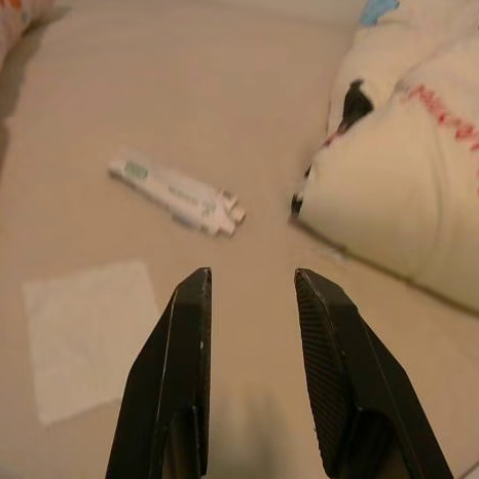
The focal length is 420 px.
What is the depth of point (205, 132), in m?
0.512
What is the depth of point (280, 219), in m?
0.421
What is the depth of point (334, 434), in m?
0.076
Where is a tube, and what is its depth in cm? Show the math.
Location: (177, 195)
Edge pixels: (109, 167), (240, 222)
Size in pixels = √((240 − 109)² + (222 − 167)²) = 142 px
True size ≈ 14.5 cm
Depth = focal length × true size / size in pixels = 420 × 14.5 / 142 = 42.9 cm
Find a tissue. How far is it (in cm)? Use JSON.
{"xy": [93, 335], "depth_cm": 31.6}
